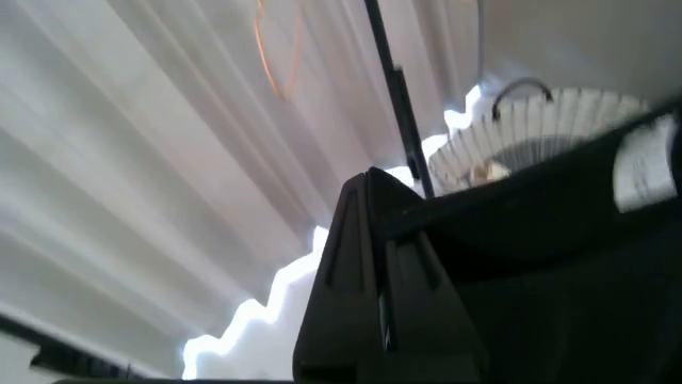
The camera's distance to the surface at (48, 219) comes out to 33.5 inches.
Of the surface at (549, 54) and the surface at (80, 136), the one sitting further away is the surface at (549, 54).
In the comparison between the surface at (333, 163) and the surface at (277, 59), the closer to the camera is the surface at (277, 59).
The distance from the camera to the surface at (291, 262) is 54.2 inches.
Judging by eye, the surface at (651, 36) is 45.0 inches from the camera.
